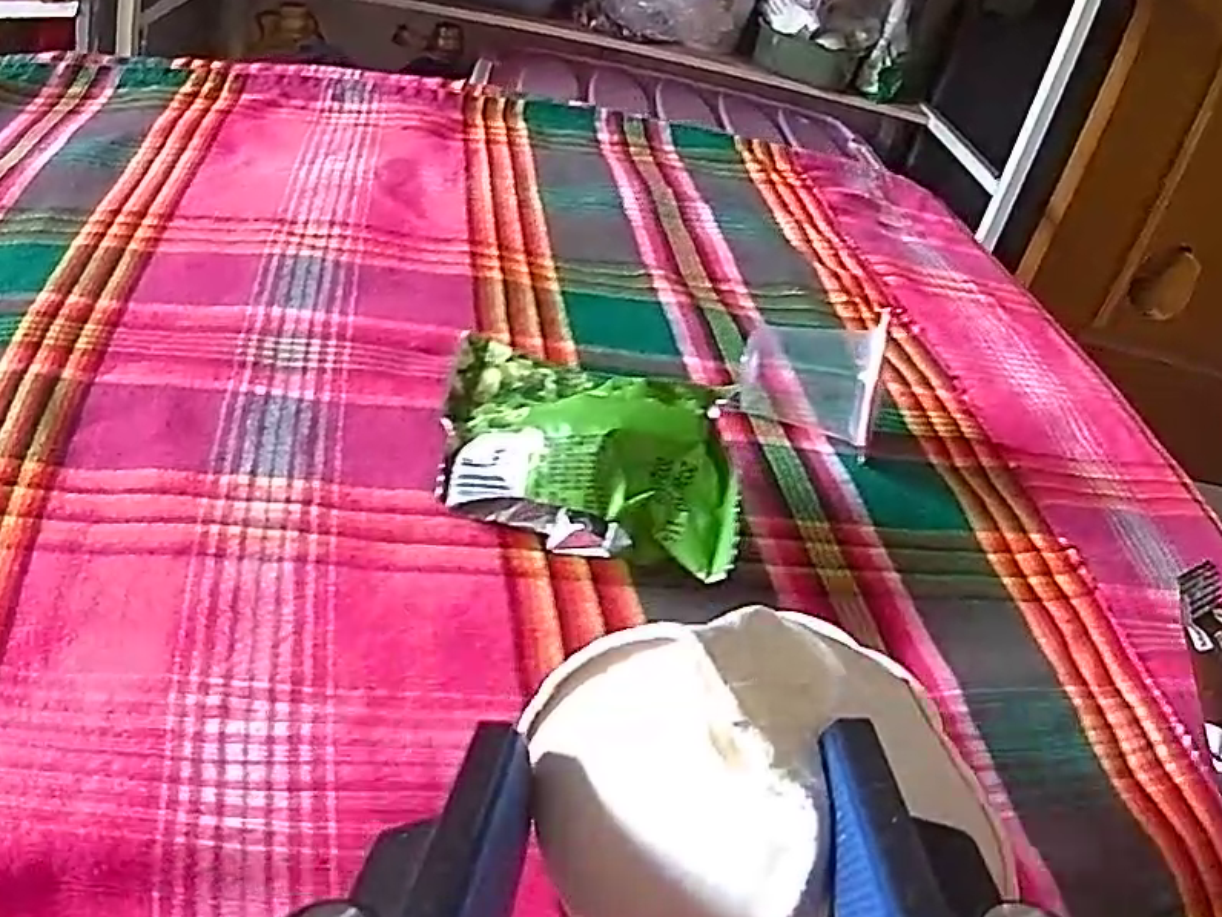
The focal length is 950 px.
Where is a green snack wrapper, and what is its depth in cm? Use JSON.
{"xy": [599, 469], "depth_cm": 21.5}
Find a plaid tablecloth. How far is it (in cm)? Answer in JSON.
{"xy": [69, 523], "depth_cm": 18.5}
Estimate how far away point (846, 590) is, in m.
0.240
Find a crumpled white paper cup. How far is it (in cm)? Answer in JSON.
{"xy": [683, 814], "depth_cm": 10.3}
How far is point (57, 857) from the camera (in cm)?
12.9
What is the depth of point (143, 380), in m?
0.226
